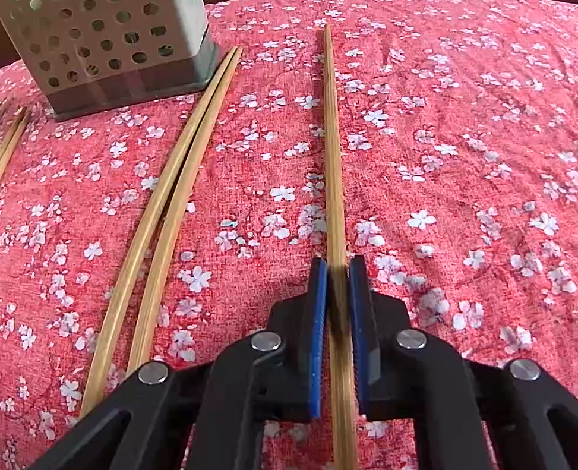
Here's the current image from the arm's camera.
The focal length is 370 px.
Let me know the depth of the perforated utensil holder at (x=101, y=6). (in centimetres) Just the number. 15.3
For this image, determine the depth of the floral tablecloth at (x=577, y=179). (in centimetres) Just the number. 13.4
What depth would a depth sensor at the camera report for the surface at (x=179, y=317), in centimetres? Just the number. 13.2
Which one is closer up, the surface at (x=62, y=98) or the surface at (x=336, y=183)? surface at (x=336, y=183)
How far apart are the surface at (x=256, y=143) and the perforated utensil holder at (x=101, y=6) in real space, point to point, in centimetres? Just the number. 12.0
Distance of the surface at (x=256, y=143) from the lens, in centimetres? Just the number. 17.5
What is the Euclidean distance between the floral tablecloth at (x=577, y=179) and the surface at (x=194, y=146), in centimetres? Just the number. 18.9
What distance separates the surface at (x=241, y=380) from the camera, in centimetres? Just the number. 6.8
